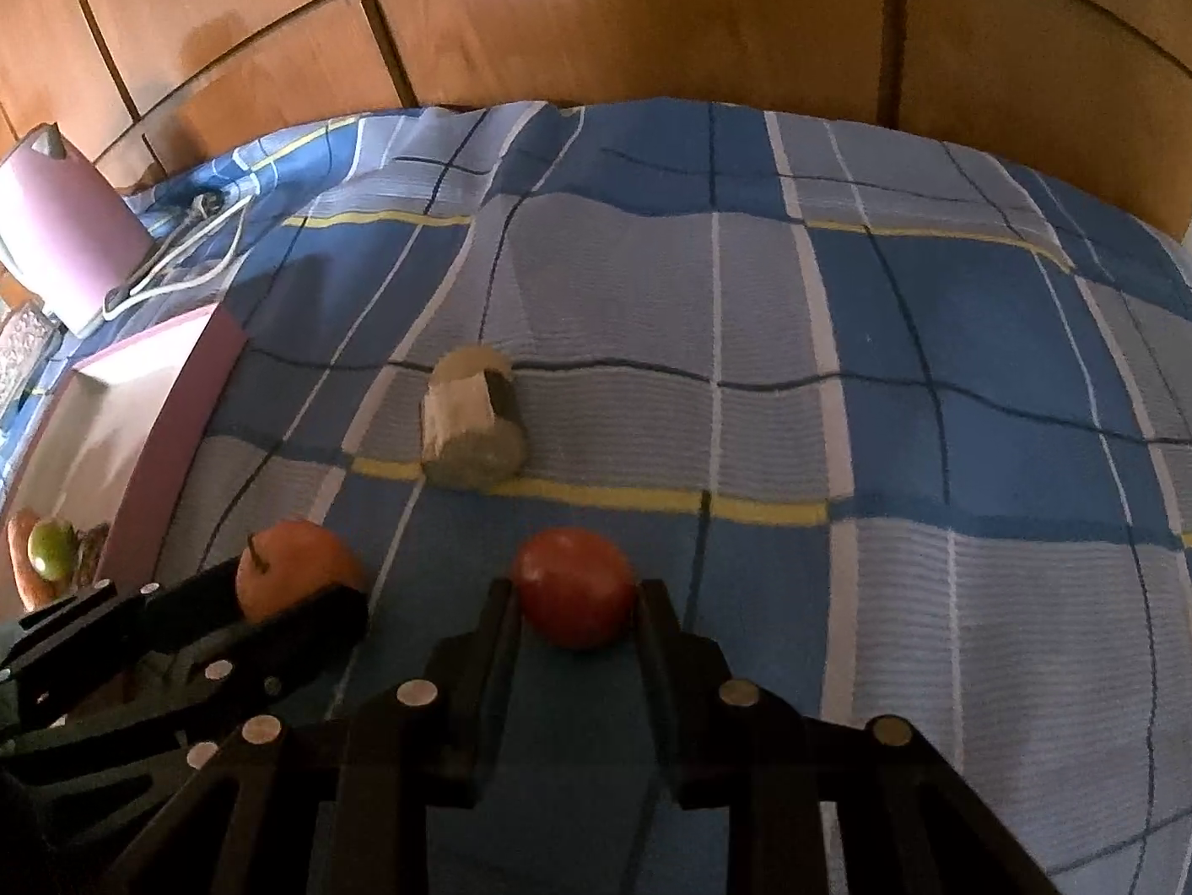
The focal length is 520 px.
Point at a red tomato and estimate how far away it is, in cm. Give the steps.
Position in the image: (575, 584)
Opposite edges: (558, 528), (594, 648)
Apparent span = √((594 − 558)² + (648 − 528)²) = 125 px
Physical span ≈ 3.0 cm
Depth = focal length × physical span / apparent span = 520 × 3.0 / 125 = 12.5 cm
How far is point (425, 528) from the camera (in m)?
0.159
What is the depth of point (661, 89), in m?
0.315
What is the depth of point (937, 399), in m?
0.142
